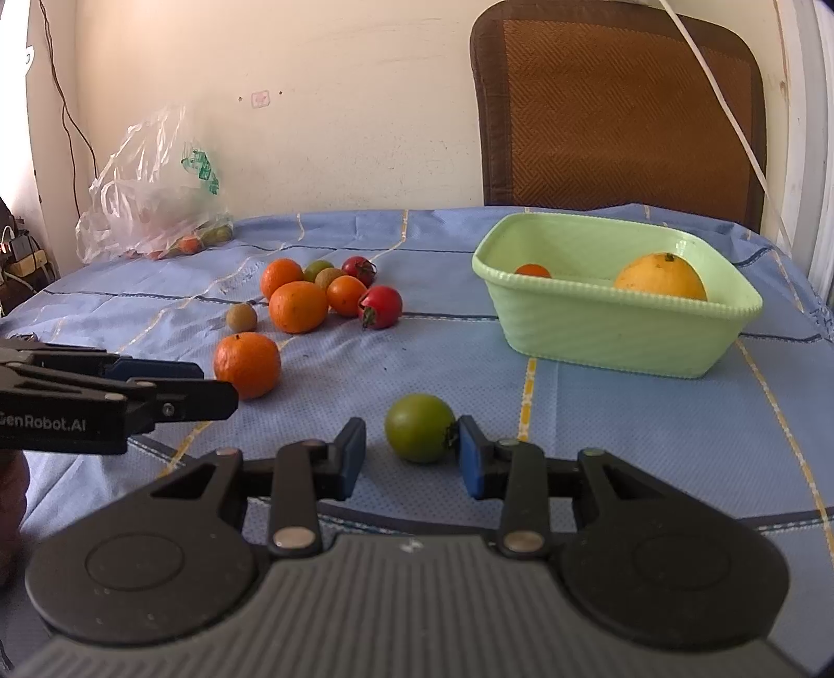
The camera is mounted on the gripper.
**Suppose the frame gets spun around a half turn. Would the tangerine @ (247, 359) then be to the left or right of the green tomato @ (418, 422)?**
right

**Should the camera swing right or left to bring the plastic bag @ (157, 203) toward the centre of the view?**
left

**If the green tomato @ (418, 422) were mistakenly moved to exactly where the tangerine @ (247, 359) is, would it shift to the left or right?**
left

